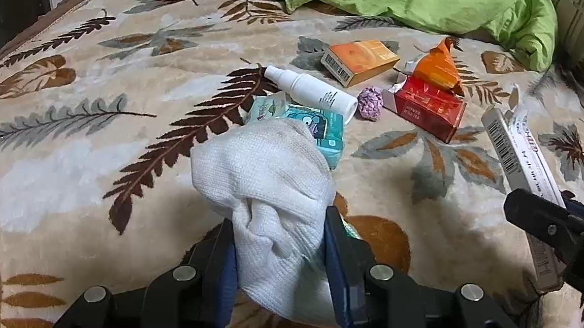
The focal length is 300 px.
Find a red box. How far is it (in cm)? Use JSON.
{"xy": [427, 107], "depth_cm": 28.2}
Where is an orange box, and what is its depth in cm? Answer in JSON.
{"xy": [361, 63], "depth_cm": 32.7}
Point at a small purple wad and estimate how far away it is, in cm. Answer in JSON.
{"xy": [371, 103], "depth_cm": 28.5}
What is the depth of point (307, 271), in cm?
9.9
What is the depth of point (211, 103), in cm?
27.9
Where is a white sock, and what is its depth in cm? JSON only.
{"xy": [270, 183], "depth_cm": 9.8}
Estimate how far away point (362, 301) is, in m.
0.069
